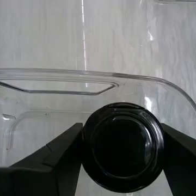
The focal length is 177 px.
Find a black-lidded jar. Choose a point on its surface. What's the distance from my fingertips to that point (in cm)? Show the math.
Where the fingertips would meet: at (120, 130), depth ~ 11.0 cm
Black-lidded jar: at (123, 146), depth ~ 8.6 cm
Ahead = object depth - fingertip depth = 8.6 - 11.0 = -2.4 cm
Right of the fingertips ~ -0.1 cm
Down from the fingertips ~ 0.4 cm
Total distance = sqrt(ahead**2 + right**2 + down**2) = sqrt((-2.4)**2 + (-0.1)**2 + 0.4**2) = 2.4 cm
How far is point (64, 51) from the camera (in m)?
0.21
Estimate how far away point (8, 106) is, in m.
0.20
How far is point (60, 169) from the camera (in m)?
0.07
